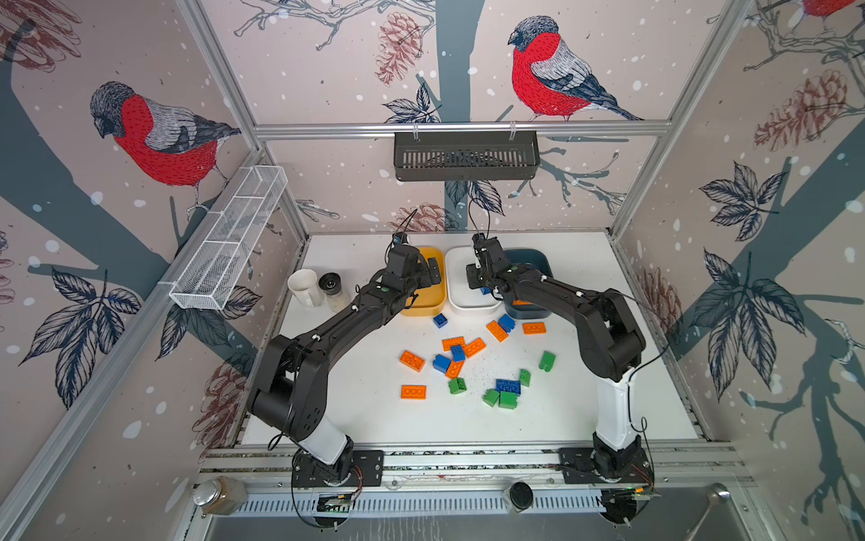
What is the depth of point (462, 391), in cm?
85.2
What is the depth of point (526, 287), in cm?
67.9
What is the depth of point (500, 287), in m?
0.726
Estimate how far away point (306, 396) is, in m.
0.441
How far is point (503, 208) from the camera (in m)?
1.215
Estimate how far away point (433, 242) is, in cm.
130.4
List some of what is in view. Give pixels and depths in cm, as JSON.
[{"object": "blue lego near yellow bin", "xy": [440, 319], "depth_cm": 97.9}, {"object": "orange lego", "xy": [528, 328], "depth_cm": 97.2}, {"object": "orange lego centre tilted", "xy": [455, 368], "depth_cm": 89.5}, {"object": "green lego", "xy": [490, 395], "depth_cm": 83.9}, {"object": "white ceramic mug", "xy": [304, 283], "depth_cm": 101.3}, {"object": "glass grinder black cap", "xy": [330, 281], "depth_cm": 95.1}]
